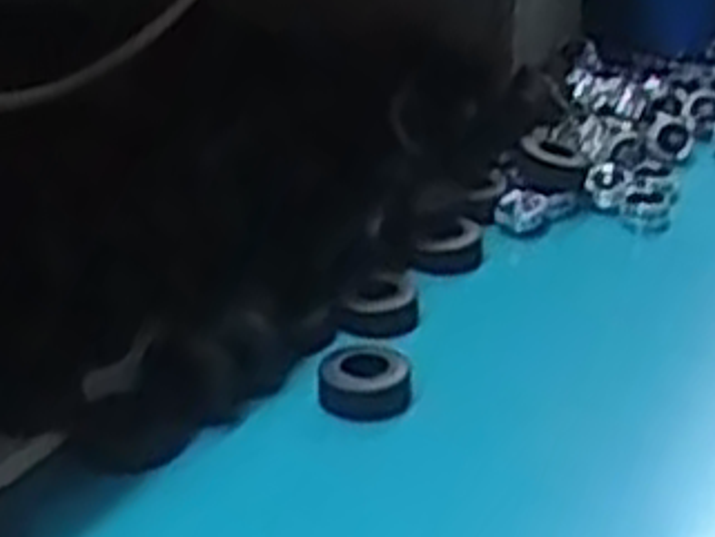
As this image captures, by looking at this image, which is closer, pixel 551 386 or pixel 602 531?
pixel 602 531

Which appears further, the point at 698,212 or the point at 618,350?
the point at 698,212

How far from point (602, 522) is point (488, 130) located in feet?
1.326

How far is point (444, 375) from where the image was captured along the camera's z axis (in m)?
0.668

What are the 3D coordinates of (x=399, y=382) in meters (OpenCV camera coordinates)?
(0.017, 0.046, 0.631)

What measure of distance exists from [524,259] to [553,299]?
4.9cm

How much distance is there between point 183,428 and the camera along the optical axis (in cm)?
61.9

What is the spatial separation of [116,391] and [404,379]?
0.385 feet

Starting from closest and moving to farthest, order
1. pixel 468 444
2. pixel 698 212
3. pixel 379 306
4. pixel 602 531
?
pixel 602 531 < pixel 468 444 < pixel 379 306 < pixel 698 212

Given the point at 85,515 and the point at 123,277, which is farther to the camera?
the point at 123,277

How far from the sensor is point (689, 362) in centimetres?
66.7

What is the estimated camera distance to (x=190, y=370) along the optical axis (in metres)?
0.621

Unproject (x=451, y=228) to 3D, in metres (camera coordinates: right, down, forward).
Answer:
(0.047, -0.020, 0.772)

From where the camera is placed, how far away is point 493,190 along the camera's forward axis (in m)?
0.820

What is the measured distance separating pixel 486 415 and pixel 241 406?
10.2 cm

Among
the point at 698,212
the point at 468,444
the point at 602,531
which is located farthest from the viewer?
the point at 698,212

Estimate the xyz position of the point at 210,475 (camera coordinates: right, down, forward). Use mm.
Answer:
(-57, 81, 601)

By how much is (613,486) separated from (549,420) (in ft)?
0.180

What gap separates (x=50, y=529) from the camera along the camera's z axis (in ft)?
1.868

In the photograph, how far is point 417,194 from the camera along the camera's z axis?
77.2 centimetres

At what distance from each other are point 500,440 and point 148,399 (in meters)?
0.145

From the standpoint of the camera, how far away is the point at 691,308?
73.3 cm

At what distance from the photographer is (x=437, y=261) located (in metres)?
0.758
